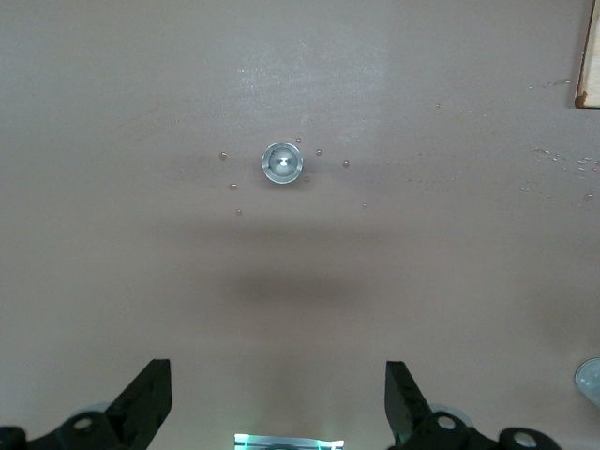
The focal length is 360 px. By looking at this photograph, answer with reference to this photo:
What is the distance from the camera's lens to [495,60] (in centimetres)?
50.4

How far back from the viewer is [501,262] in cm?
57.6

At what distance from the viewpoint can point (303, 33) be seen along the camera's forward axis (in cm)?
49.6

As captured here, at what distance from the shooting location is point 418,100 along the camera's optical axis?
1.697 ft

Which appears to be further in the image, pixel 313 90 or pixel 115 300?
pixel 115 300

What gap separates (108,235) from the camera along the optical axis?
1.846 feet

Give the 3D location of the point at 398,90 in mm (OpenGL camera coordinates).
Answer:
(136, 197, -514)

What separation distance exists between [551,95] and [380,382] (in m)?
0.52

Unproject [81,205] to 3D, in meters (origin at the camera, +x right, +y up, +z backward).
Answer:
(-0.340, 0.035, -0.551)

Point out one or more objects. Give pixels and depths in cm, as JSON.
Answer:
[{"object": "jigger", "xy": [282, 164], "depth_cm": 44.4}]

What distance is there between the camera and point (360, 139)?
0.53 m

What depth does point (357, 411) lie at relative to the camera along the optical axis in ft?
2.11

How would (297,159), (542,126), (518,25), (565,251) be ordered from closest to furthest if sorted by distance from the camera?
(297,159)
(518,25)
(542,126)
(565,251)

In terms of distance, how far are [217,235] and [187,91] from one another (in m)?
0.21

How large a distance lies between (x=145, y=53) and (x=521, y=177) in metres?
0.57

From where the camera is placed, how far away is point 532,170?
1.775 feet

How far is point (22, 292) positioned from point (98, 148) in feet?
0.90

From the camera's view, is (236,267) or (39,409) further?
(39,409)
